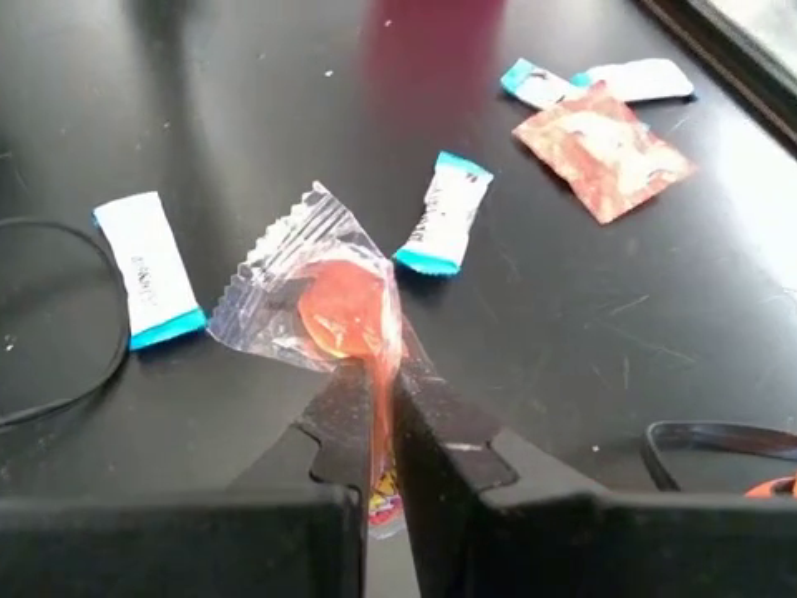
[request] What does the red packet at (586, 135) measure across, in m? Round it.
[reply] 0.08
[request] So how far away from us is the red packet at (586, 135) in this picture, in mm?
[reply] 333
